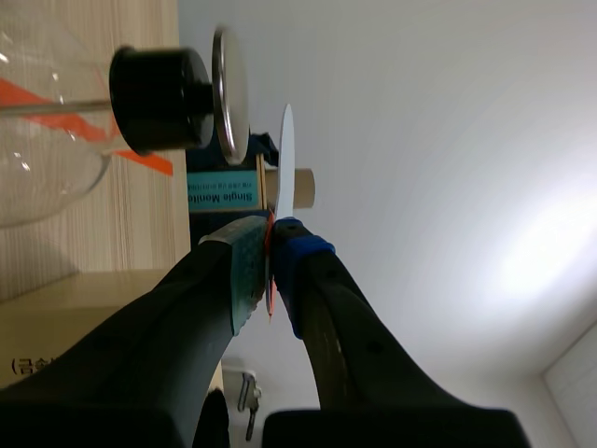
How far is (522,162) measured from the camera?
3.763 feet

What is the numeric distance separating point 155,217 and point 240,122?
35.0 centimetres

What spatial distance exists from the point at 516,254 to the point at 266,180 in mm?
1207

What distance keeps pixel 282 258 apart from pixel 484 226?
4.571ft

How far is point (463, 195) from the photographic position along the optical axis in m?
1.236

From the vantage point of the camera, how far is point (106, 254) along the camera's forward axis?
1.113 feet

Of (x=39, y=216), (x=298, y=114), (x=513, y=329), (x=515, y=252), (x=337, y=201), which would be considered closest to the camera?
(x=39, y=216)

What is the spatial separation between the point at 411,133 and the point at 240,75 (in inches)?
39.97

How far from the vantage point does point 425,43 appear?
911 millimetres

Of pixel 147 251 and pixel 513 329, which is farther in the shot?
pixel 513 329

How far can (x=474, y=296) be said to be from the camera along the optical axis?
5.384 ft

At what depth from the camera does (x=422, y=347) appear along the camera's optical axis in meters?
1.972

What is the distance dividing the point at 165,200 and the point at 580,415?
7.965 ft

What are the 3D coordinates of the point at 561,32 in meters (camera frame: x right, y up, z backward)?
(0.641, 0.473, -0.899)

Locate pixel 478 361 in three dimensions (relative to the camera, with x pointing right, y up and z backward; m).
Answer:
(1.012, -0.811, -2.095)

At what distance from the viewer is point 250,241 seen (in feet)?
0.373

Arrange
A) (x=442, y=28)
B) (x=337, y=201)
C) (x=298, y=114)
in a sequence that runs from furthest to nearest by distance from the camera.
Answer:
(x=337, y=201) > (x=298, y=114) > (x=442, y=28)

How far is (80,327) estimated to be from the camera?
0.189 meters

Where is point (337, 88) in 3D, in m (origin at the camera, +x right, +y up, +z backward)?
(0.089, 0.360, -0.983)

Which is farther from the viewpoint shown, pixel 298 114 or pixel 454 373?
pixel 454 373

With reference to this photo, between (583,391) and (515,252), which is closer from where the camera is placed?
(515,252)

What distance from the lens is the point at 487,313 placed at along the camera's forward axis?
5.691ft

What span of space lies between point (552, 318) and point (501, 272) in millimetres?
541
